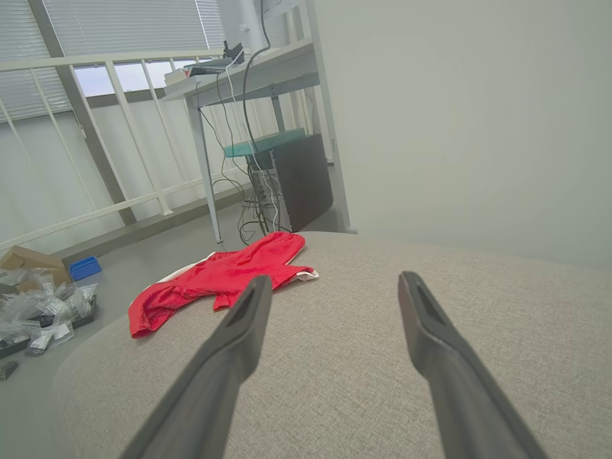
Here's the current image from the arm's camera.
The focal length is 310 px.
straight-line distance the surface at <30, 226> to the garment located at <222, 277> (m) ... 2.05
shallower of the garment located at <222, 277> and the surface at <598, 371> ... surface at <598, 371>
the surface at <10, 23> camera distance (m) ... 1.74
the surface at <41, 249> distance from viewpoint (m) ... 1.94
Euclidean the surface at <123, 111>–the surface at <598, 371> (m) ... 2.54
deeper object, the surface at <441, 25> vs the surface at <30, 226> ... surface at <30, 226>
